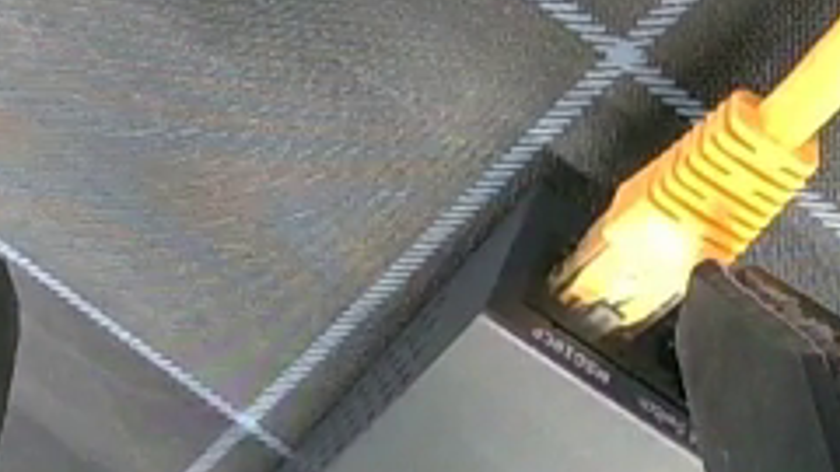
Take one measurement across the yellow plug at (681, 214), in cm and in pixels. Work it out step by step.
True size: about 1.4 cm
Opposite edges: (639, 172), (728, 261)
Size in the image = sqrt((728 - 639)^2 + (261 - 172)^2) = 126 px
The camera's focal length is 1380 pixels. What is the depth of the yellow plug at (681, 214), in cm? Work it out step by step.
Depth = focal length * true size / size in the image = 1380 * 1.4 / 126 = 15.3 cm
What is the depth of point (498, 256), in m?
0.17
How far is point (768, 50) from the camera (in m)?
0.15
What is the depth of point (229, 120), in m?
0.19
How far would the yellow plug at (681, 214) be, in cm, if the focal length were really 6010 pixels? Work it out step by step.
Depth = focal length * true size / size in the image = 6010 * 1.4 / 126 = 66.8 cm
